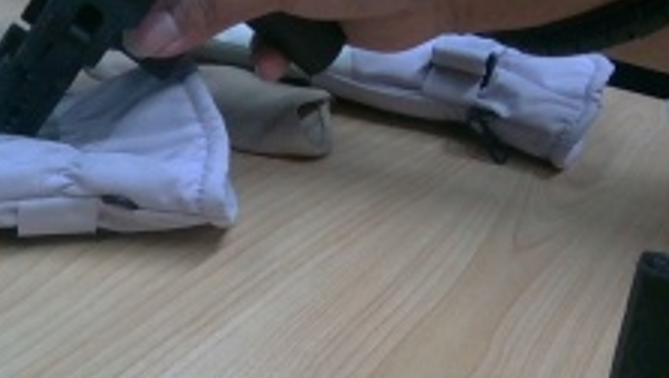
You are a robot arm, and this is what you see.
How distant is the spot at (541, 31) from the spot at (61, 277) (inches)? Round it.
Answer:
About 7in, straight-line.
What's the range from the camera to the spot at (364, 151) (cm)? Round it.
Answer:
32cm, roughly.
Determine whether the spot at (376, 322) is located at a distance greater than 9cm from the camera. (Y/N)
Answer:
Y
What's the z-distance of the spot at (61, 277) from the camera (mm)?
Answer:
The spot at (61, 277) sits about 202mm away.
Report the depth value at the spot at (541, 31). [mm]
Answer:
That's 254mm.
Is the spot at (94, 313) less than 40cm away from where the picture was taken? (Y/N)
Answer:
Y
